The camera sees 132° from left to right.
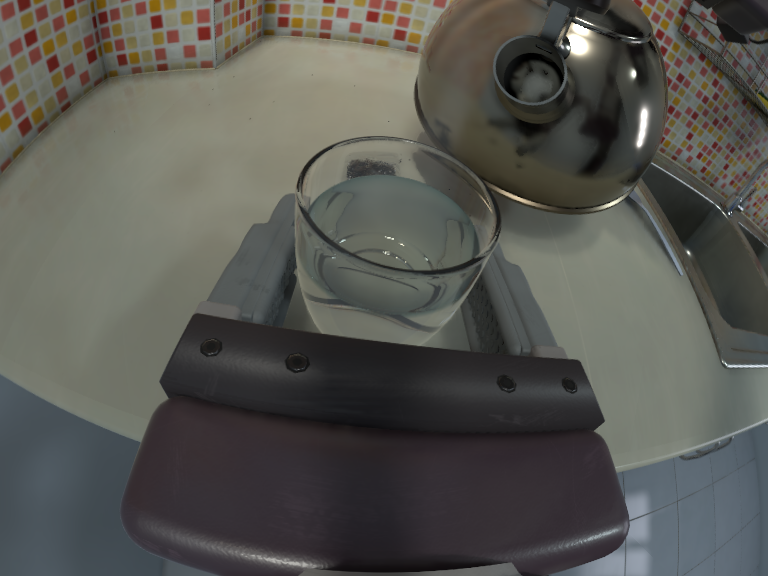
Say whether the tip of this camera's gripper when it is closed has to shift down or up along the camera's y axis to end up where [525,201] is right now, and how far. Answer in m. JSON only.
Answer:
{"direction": "up", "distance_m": 0.029}

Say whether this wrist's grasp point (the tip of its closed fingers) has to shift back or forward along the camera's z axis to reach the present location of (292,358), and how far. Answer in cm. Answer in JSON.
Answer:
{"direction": "back", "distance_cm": 9.0}

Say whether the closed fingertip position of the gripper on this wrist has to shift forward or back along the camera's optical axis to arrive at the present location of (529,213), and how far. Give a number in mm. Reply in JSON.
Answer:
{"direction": "forward", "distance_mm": 109}

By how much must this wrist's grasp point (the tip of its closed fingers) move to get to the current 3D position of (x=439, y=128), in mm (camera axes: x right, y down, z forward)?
(34, -75, 39)

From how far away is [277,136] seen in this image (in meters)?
0.260

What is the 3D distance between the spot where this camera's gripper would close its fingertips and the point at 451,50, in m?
0.117

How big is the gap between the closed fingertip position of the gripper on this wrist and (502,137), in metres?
0.084

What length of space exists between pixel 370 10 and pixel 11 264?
0.574 m

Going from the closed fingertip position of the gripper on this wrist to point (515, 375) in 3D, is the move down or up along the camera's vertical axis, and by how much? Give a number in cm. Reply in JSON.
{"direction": "down", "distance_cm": 4.4}

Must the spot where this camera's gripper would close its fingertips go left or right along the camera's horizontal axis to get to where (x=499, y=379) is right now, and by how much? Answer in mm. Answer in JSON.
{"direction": "right", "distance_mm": 24}

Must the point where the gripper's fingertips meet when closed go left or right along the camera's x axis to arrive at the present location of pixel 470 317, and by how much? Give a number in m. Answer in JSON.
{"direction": "right", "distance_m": 0.034}

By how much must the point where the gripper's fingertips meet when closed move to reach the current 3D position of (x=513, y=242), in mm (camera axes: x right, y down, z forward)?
(96, -9, 83)

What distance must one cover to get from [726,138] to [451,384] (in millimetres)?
982

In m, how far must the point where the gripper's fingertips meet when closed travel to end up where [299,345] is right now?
0.096

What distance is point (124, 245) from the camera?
17.3 centimetres

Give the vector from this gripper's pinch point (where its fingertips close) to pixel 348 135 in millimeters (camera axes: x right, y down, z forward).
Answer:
(-32, -112, 125)

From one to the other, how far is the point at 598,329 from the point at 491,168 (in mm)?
137

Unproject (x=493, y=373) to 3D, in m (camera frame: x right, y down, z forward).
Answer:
(0.023, 0.018, 0.068)

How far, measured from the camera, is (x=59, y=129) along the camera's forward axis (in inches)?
9.31

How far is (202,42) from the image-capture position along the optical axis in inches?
11.99
